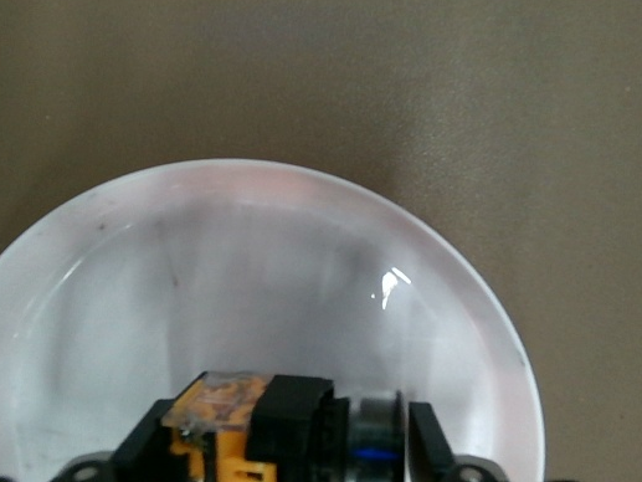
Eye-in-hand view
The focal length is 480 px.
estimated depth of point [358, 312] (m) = 0.155
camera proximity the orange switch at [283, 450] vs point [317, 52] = orange switch at [283, 450]
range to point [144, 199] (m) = 0.145
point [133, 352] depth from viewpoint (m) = 0.159
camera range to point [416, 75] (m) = 0.151
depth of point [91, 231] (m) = 0.148
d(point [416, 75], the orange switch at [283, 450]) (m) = 0.117
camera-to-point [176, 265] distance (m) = 0.154
